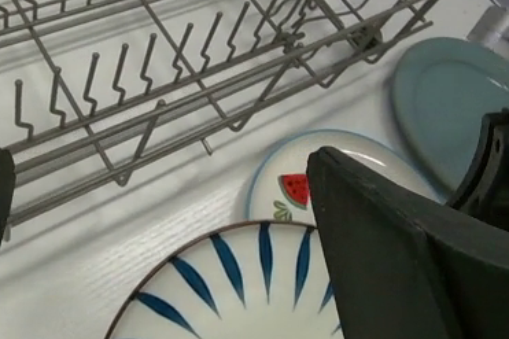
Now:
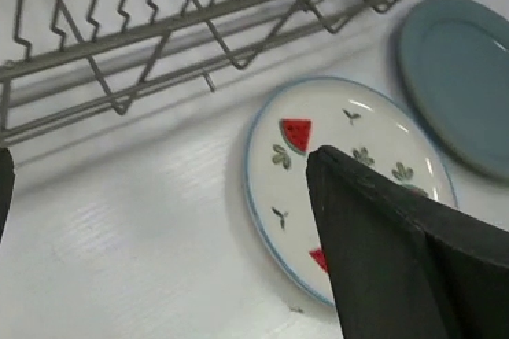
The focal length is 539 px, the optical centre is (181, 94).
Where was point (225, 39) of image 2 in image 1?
[220, 102]
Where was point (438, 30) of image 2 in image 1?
[430, 73]
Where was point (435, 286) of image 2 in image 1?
on the gripper
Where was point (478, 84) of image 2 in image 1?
[474, 124]
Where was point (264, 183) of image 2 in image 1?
hidden
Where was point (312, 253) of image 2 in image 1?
hidden
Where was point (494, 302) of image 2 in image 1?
on the gripper
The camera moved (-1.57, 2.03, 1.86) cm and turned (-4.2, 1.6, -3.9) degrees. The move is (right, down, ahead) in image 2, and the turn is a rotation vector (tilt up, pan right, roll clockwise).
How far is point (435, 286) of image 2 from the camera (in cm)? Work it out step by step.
Match in image 1: it moves with the camera, so can't triangulate
Estimated depth ~ 7.7 cm
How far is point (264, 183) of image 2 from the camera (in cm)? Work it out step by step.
Match in image 1: hidden, so can't triangulate
Estimated depth ~ 42.9 cm
